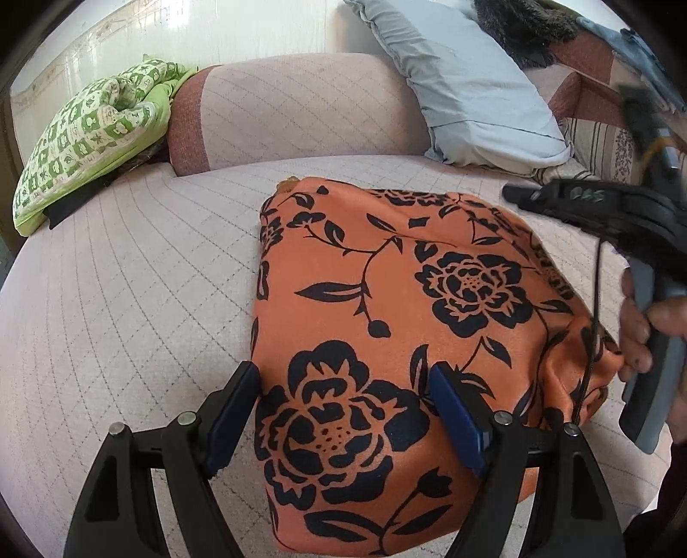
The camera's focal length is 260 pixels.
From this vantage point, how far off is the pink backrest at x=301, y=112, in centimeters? The pink backrest at x=301, y=112 sits about 38.0 cm away.
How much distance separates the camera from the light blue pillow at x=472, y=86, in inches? Its depth is about 11.2 in.
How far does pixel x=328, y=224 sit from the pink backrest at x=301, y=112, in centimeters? It comes to 34.1 cm.
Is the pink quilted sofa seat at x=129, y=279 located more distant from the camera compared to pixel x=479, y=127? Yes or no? No
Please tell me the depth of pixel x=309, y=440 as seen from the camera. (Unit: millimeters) Estimated at 97 mm.
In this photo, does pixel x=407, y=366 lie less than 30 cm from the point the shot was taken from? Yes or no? Yes
